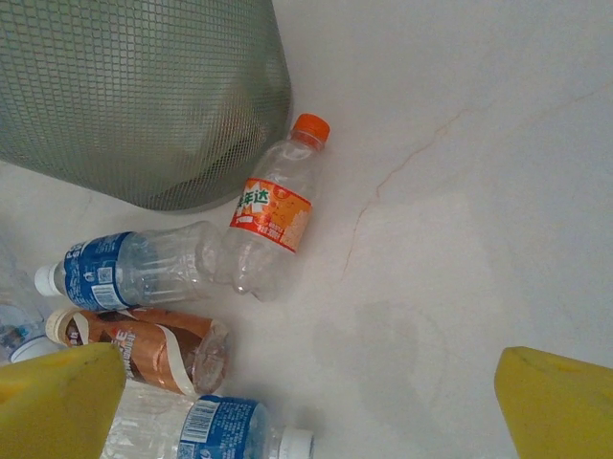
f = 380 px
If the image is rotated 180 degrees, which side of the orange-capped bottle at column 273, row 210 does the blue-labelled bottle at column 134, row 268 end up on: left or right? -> right
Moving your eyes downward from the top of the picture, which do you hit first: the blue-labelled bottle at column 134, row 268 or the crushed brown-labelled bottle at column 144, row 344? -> the blue-labelled bottle
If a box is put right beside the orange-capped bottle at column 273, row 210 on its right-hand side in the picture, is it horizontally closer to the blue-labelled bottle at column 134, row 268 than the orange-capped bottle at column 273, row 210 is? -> no
